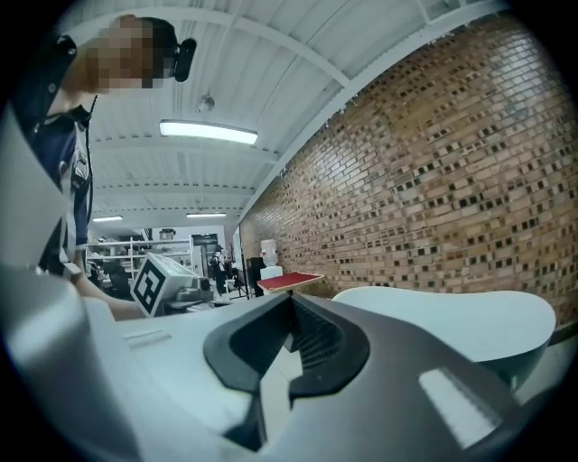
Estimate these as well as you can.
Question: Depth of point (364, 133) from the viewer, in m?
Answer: 1.004 meters.

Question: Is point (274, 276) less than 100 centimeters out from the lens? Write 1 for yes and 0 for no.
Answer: 0

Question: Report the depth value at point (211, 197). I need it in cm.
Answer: 363.7 centimeters.

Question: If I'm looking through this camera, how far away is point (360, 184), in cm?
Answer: 110.3 centimeters.

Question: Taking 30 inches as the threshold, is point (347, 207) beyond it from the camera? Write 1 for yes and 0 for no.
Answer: 1

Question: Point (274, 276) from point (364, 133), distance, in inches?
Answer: 84.9 inches.

